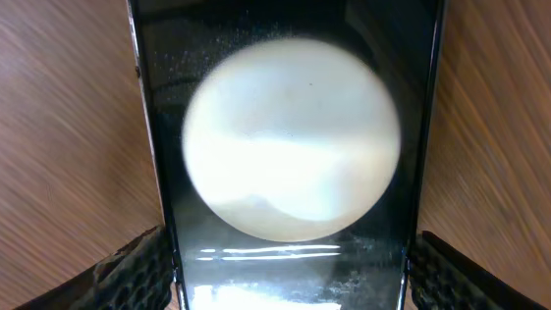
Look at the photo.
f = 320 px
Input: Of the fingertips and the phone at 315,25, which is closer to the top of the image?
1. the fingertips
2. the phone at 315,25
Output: 2
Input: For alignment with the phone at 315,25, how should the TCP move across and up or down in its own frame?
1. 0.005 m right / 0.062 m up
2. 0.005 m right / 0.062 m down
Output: 1
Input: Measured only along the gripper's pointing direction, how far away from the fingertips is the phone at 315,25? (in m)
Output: 0.006 m
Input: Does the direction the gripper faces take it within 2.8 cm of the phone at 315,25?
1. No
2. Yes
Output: 1
